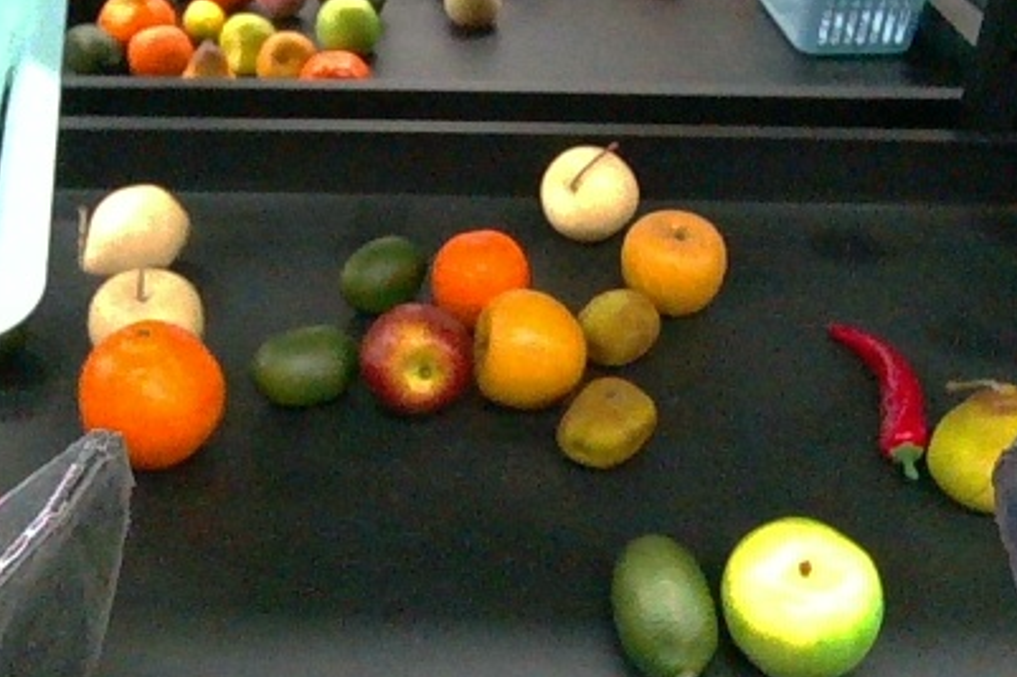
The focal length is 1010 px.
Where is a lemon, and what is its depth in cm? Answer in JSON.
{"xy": [980, 442], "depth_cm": 65.7}
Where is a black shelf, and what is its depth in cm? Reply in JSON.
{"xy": [424, 642], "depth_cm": 58.9}
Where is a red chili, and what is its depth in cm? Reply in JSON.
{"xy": [899, 396], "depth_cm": 73.9}
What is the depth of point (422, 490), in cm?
69.4
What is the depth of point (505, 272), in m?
0.827
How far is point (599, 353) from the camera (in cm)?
79.9
